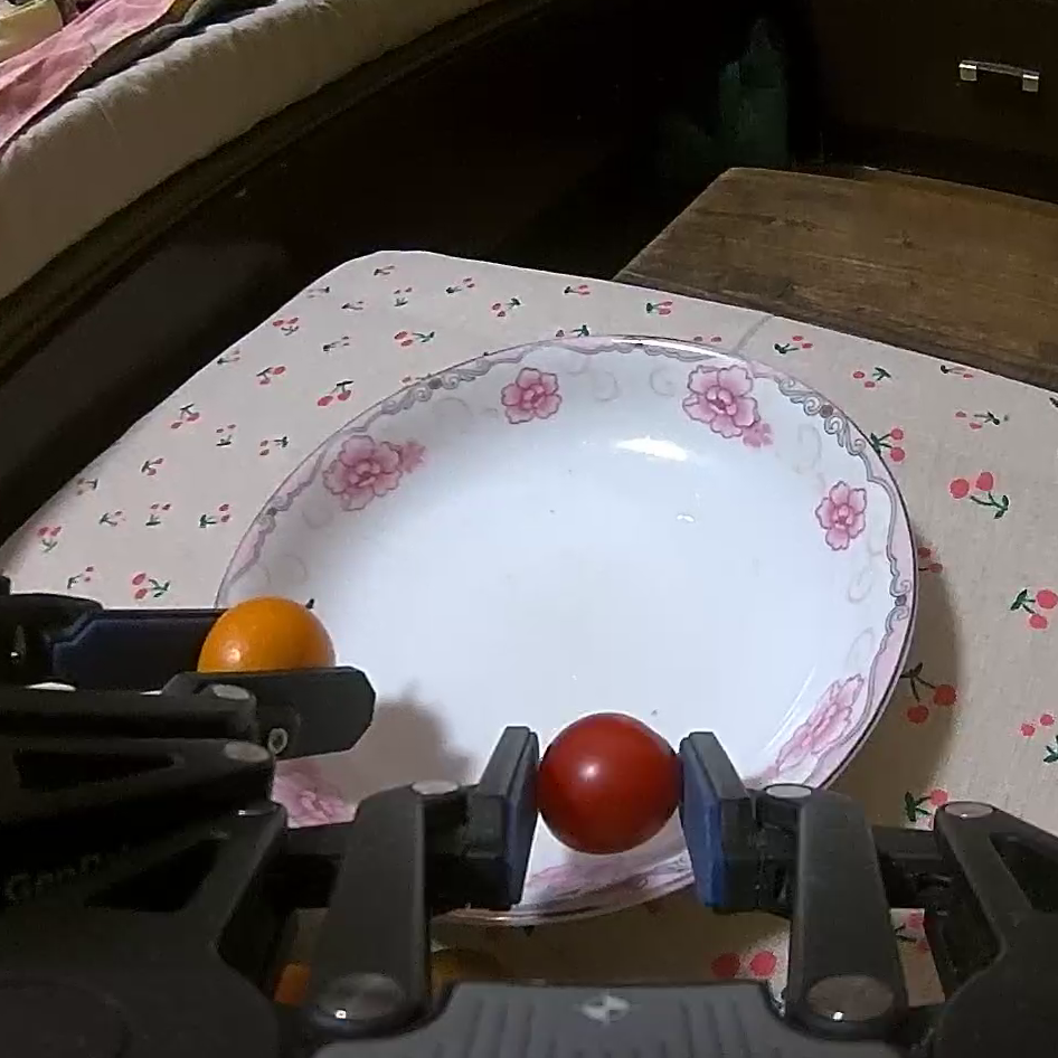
Quick one: is the red tomato under 48 millimeters wide?
Answer: yes
Estimate how far the red tomato at (611, 782) lies from the plate at (549, 534) in the physical scene. Report lengths in millimetres.
Answer: 128 millimeters
Which lies at the greater depth: the red tomato or the plate?
Answer: the plate
